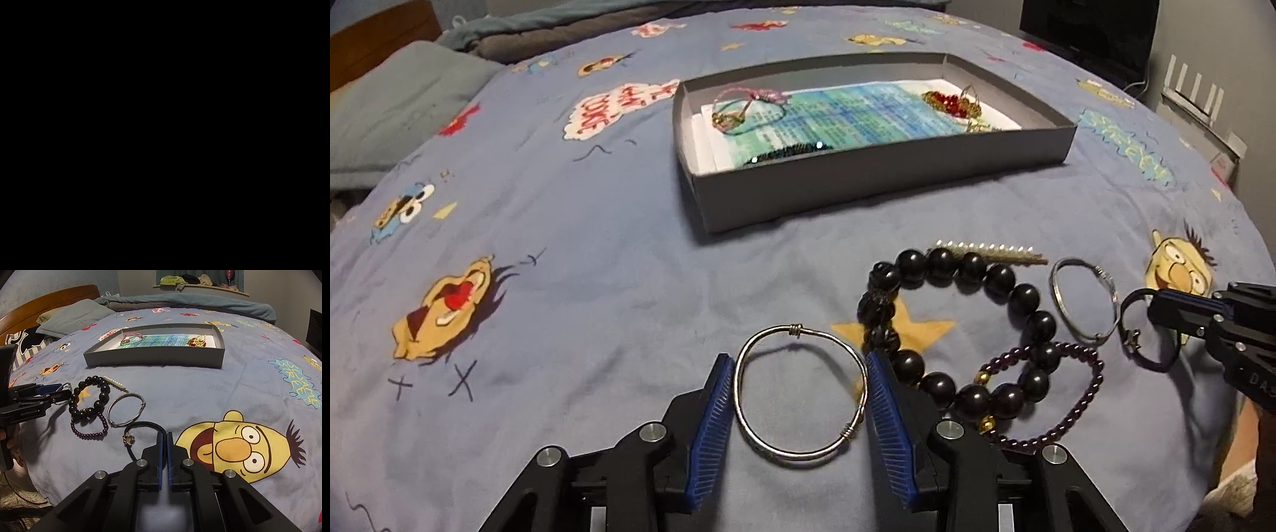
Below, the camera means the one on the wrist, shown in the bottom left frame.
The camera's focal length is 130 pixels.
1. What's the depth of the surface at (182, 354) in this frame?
That's 203mm.
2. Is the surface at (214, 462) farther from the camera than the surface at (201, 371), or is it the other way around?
The more distant is the surface at (201, 371).
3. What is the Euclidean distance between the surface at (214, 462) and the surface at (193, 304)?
I get 1238mm.
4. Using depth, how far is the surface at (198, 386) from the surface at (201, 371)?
42mm or so.
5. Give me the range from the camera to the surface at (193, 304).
The camera is 919mm from the surface at (193, 304).
